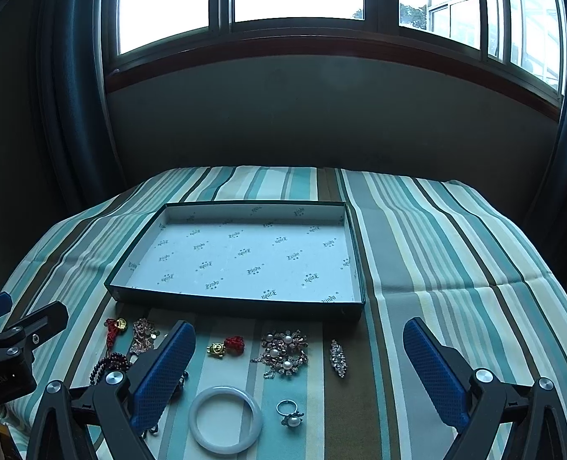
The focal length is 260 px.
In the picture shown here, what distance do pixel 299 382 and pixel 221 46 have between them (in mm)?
937

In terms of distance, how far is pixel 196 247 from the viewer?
15.39 inches

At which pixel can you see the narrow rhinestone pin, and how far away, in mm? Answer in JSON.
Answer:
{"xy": [338, 357], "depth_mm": 225}

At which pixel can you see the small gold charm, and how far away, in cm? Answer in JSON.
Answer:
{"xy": [217, 350], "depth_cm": 24.1}

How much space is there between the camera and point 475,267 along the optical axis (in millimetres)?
320

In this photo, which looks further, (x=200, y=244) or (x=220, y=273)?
(x=200, y=244)

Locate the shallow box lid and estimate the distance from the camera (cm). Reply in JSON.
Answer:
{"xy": [234, 304], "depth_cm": 26.2}

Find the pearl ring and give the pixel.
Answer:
[291,413]

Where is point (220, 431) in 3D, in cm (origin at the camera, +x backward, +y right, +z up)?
(-17.2, -6.1, -17.9)

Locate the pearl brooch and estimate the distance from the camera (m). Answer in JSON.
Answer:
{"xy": [284, 352], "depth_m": 0.235}

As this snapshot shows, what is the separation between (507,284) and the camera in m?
0.281

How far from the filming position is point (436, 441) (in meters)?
0.140

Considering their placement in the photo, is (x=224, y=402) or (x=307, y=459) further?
(x=224, y=402)

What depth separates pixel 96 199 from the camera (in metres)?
0.807

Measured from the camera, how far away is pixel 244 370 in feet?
0.741

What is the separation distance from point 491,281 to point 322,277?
0.886 ft

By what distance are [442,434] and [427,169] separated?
917 mm

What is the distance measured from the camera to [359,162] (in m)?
0.880

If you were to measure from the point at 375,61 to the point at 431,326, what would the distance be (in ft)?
2.632

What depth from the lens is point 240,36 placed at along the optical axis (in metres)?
0.689

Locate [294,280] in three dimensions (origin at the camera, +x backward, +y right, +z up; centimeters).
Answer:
(-32.6, 1.4, -6.4)

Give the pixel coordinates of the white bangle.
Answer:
(226, 421)

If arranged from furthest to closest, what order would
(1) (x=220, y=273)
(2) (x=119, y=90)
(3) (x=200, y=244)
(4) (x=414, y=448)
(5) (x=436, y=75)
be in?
(2) (x=119, y=90), (5) (x=436, y=75), (3) (x=200, y=244), (1) (x=220, y=273), (4) (x=414, y=448)
